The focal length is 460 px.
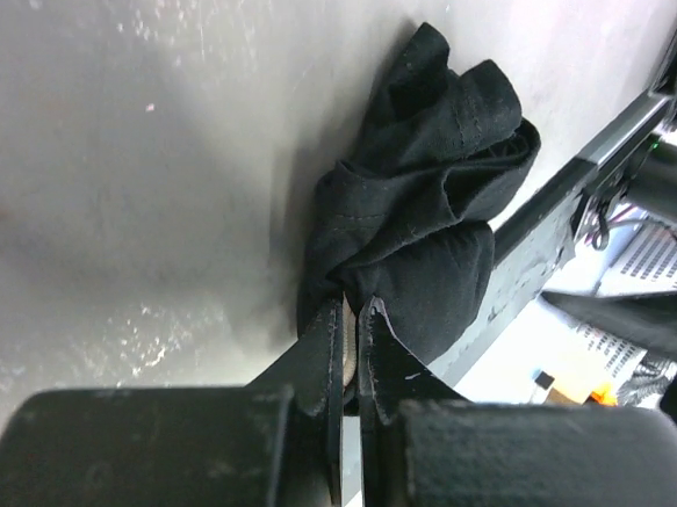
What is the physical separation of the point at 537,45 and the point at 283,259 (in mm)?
140

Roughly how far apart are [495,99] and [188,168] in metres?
0.09

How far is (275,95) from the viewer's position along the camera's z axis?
0.11 metres

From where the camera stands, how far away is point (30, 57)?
7.0cm

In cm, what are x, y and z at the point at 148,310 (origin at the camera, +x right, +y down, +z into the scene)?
(-4.7, 1.4, 11.3)

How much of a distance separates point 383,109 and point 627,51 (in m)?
0.23

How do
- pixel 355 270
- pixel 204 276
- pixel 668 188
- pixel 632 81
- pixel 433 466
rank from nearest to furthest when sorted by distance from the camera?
pixel 433 466 < pixel 204 276 < pixel 355 270 < pixel 632 81 < pixel 668 188

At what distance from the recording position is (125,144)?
0.09 m

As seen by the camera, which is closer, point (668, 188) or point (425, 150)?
point (425, 150)

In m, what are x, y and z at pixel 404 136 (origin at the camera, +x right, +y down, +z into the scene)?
(0.019, -0.034, 0.131)

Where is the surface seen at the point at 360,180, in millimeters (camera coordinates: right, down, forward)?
(6, -20, 125)

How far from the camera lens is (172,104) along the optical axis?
90 millimetres

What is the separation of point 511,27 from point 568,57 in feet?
0.23

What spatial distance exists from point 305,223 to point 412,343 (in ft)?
0.20

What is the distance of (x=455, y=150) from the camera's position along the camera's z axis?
14.0 centimetres

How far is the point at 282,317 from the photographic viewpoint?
156 mm

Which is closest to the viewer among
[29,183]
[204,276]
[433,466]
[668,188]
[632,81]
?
[433,466]

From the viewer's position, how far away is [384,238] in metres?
0.14

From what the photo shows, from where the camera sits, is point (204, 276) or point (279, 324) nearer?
point (204, 276)

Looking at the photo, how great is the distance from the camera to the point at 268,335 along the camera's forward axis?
156mm

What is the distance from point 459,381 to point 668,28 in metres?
0.30

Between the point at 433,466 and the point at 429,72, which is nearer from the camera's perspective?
the point at 433,466

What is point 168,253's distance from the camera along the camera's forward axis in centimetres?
10.8
